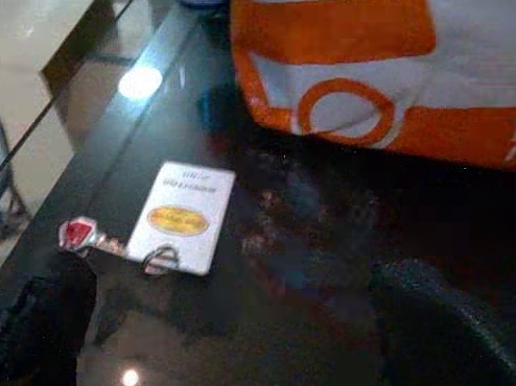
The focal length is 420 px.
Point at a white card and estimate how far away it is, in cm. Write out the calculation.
Position in the image: (182, 217)
Opposite edges: (144, 205), (220, 226)
Size in pixels = sqrt((220 - 144)^2 + (226 - 205)^2) = 79 px
True size: about 5.1 cm
Distance from the camera = focal length * true size / size in pixels = 420 * 5.1 / 79 = 27.1 cm
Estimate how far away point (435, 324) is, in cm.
7.5
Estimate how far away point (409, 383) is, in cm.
8.1
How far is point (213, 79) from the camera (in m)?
0.34
